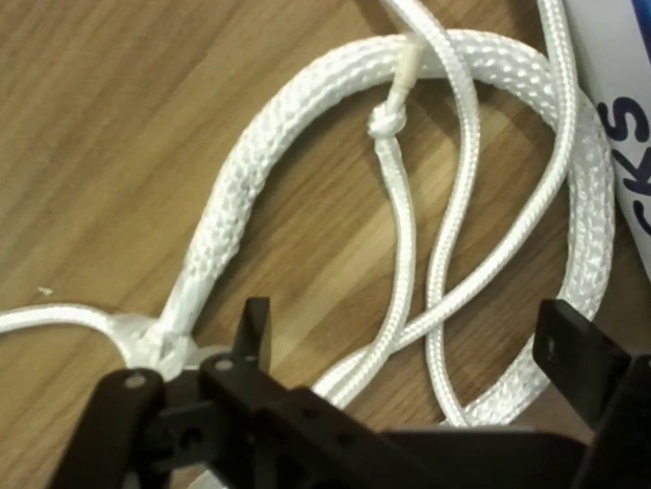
Which is more close to camera, pixel x=409, y=47 or pixel x=339, y=386? -> pixel x=409, y=47
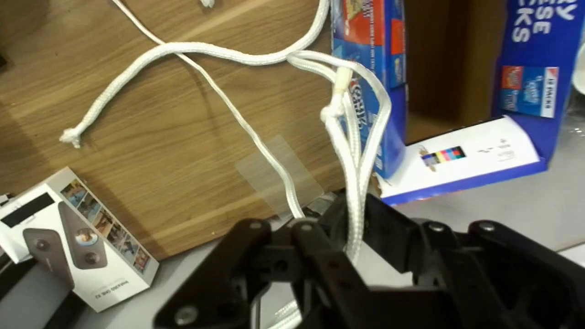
Which is more close to camera, pixel x=481, y=199 or pixel x=507, y=179? -> pixel x=507, y=179
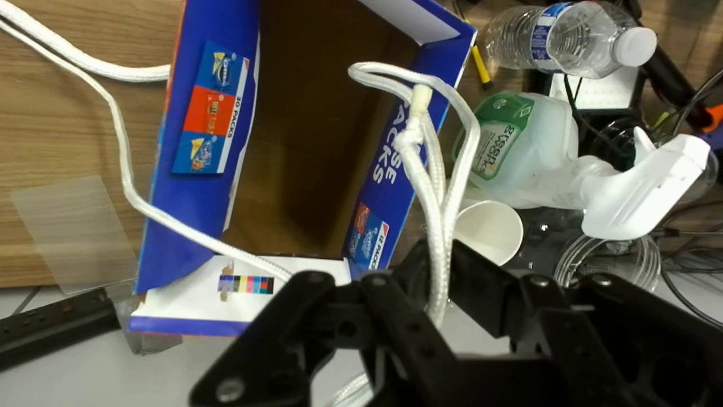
Which is more close to camera, pixel x=245, y=83 or pixel x=96, y=38? -> pixel x=245, y=83
